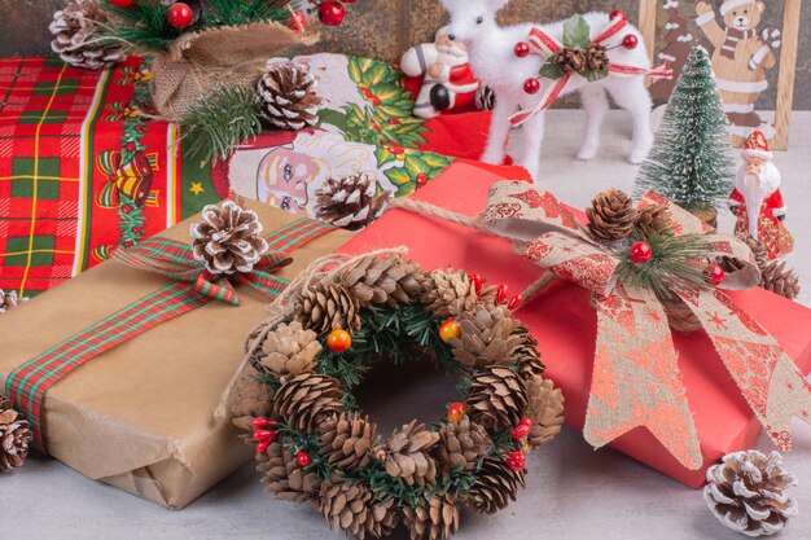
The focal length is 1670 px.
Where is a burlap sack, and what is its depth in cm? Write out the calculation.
Pixel: (215, 62)
Endpoints: (152, 90), (316, 35)
Span in the image = √((316 - 152)² + (90 - 35)²) = 173 px
Real span ≈ 13.8 cm
Distance = focal length · real span / span in the image = 1670 · 13.8 / 173 = 133.2 cm
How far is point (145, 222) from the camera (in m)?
1.266
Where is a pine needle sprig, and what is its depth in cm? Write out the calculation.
Pixel: (667, 264)
Endpoints: (618, 276), (710, 250)
Span in the image = √((710 - 618)² + (276 - 250)²) = 96 px
Real span ≈ 5.9 cm
Distance = focal length · real span / span in the image = 1670 · 5.9 / 96 = 102.6 cm
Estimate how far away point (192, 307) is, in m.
1.083
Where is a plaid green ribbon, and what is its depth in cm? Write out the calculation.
Pixel: (153, 310)
Endpoints: (5, 393), (319, 222)
Span in the image = √((319 - 5)² + (393 - 222)²) = 358 px
Real span ≈ 23.2 cm
Distance = focal length · real span / span in the image = 1670 · 23.2 / 358 = 108.2 cm
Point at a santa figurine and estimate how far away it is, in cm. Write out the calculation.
Pixel: (761, 198)
Endpoints: (749, 136), (771, 258)
Span in the image = √((771 - 749)² + (258 - 136)²) = 124 px
Real span ≈ 9.0 cm
Distance = focal length · real span / span in the image = 1670 · 9.0 / 124 = 121.2 cm
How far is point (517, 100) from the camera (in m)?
1.390
